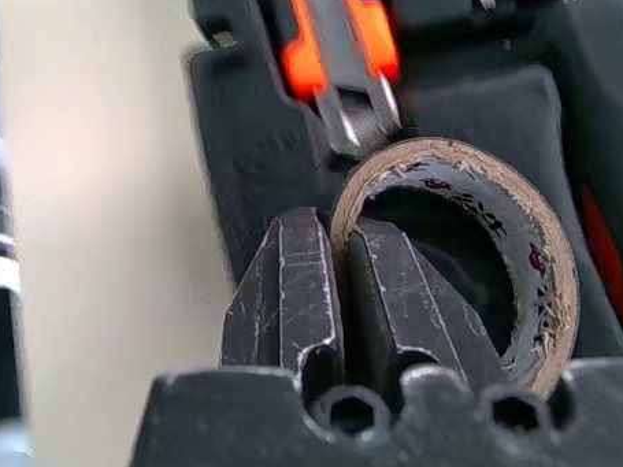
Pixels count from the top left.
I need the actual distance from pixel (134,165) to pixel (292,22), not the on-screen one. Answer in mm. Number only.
62
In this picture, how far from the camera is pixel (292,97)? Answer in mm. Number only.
136
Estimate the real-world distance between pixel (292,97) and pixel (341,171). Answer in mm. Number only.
24
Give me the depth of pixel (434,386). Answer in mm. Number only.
52
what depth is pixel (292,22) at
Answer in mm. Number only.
138
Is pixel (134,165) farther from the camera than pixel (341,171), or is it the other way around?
pixel (134,165)
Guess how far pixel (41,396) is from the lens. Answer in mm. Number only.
142
